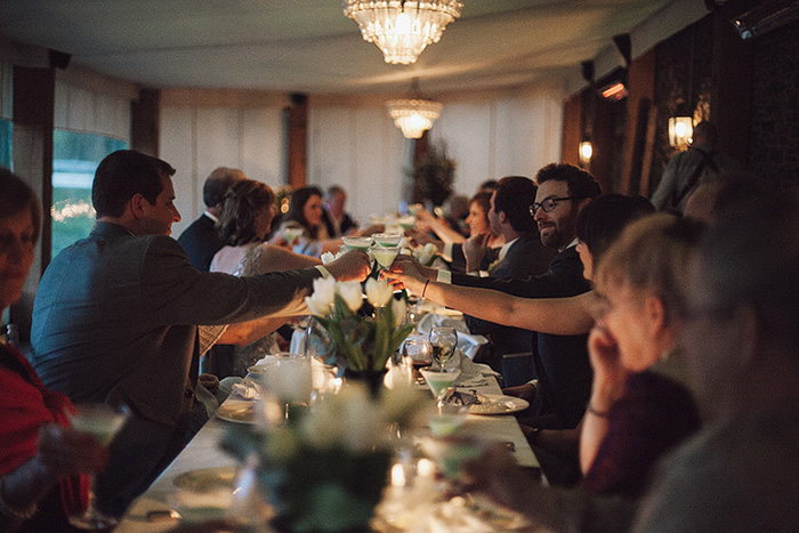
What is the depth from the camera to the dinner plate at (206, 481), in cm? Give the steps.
Edge pixels: (173, 481), (237, 478)
Actual size parallel to the image plane ≈ 15.0 cm
Size in pixels = √((237 − 173)² + (481 − 478)²) = 64 px
Focal length ≈ 730 px
Distance from the camera = focal length × actual size / size in pixels = 730 × 15.0 / 64 = 171.1 cm
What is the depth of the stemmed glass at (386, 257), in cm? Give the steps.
Edge pixels: (371, 252), (399, 252)
Actual size parallel to the image plane ≈ 10.8 cm
Size in pixels = 399 − 371 = 28 px
Distance from the camera = focal length × actual size / size in pixels = 730 × 10.8 / 28 = 281.6 cm
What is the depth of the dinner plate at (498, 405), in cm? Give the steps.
Edge pixels: (469, 407), (529, 406)
Actual size parallel to the image plane ≈ 20.0 cm
Size in pixels = √((529 − 469)² + (407 − 406)²) = 60 px
Distance from the camera = focal length × actual size / size in pixels = 730 × 20.0 / 60 = 243.3 cm
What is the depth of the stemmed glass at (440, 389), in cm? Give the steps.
Edge pixels: (439, 371), (439, 410)
Actual size parallel to the image plane ≈ 11.6 cm
Size in pixels = 410 − 371 = 39 px
Distance from the camera = focal length × actual size / size in pixels = 730 × 11.6 / 39 = 217.1 cm
